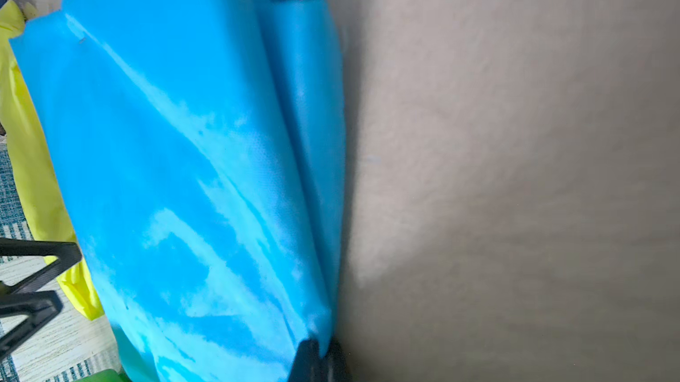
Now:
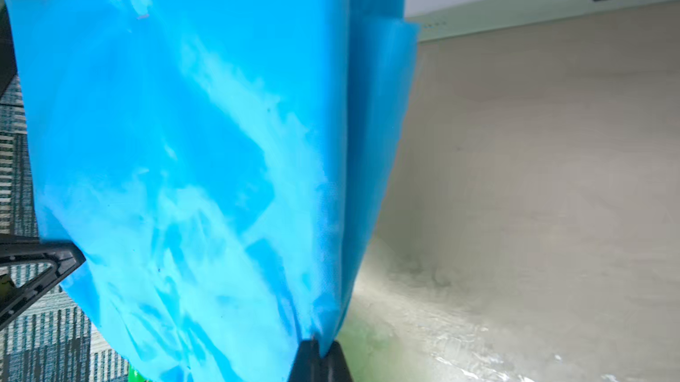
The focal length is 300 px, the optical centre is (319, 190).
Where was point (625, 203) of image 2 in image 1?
[476, 100]
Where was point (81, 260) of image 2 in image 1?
moved
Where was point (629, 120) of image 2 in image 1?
out of view
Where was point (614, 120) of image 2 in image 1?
out of view
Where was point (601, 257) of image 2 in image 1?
[448, 237]
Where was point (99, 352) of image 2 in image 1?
out of view
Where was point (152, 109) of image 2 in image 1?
moved
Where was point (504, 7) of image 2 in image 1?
out of view
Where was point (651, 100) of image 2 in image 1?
out of view
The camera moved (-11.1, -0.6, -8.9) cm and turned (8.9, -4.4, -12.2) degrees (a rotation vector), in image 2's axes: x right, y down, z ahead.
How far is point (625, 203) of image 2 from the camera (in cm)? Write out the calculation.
In image 1: (476, 100)
Lens distortion: small
With the camera's turn undone = (476, 100) rotated by (-8.9, 4.4, 12.2) degrees = (513, 184)
Disparity in x = 513 - 625 = -112 px
Pixels from centre = 513 - 319 = 194 px
Depth = (focal length * move right - pixels from centre * move ahead) / disparity = (300 * (-11.1) - 194 * (-8.9)) / (-112) = (-3330 - (-1726.6)) / (-112) = -1603.4 / (-112) = 14.3 cm
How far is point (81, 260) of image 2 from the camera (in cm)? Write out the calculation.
In image 1: it moved, so can't triangulate
Depth by eye ~ 19.8 cm
